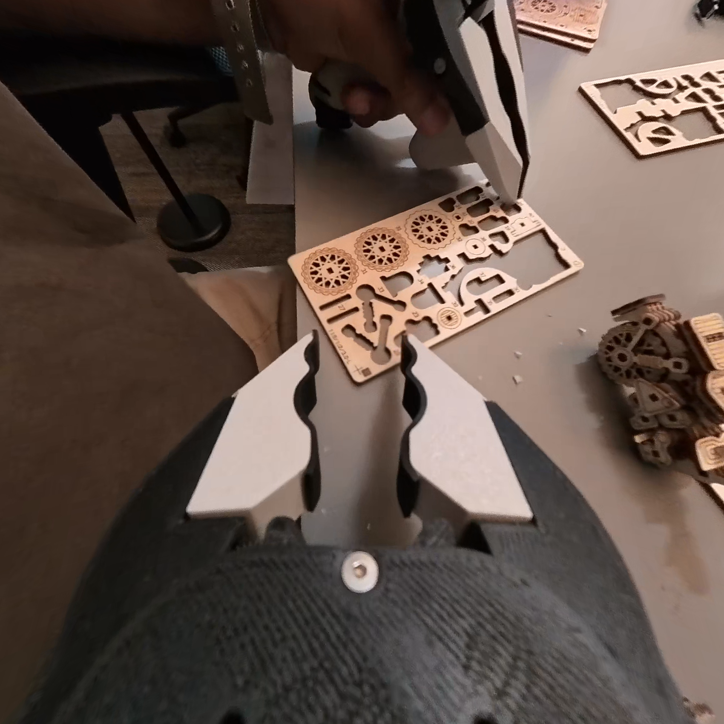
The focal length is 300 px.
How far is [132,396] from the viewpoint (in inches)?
5.68

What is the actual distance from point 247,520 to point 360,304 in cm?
13.6

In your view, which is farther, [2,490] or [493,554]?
[2,490]

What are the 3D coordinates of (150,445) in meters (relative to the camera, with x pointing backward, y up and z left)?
(-0.140, -0.039, 0.097)

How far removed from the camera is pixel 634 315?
149 mm

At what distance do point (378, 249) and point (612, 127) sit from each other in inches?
9.14

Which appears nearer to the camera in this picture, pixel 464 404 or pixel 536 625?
pixel 536 625

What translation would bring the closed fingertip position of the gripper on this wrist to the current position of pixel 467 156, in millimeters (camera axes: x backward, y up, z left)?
(-36, 113, -65)

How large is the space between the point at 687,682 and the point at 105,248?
13.18 inches

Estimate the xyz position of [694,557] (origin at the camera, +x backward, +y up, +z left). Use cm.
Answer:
(-14.1, -9.1, -15.4)

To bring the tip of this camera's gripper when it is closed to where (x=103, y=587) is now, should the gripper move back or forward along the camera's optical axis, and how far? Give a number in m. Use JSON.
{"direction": "back", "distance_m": 0.102}

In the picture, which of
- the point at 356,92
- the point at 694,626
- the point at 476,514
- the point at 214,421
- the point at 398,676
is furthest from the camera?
the point at 356,92

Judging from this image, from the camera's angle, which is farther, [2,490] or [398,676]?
[2,490]

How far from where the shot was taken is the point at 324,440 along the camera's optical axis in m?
0.153

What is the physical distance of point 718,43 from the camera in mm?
298

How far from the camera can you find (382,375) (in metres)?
0.166

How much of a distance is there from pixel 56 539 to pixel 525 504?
0.506ft

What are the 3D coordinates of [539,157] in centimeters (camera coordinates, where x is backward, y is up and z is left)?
(-23.1, 15.6, -13.5)

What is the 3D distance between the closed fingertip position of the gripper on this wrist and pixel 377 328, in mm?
24

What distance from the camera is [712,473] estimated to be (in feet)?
0.435

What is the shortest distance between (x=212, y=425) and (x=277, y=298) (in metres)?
0.200

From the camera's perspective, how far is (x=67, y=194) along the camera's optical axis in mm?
154

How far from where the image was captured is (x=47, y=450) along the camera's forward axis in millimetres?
116

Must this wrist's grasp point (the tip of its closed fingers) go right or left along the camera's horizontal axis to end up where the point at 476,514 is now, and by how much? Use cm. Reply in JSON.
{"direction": "right", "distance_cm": 2.4}

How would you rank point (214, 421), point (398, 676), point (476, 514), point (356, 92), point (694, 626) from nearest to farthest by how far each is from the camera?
point (398, 676), point (476, 514), point (214, 421), point (694, 626), point (356, 92)

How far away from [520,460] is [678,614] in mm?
145

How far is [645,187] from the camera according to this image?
22.5 cm
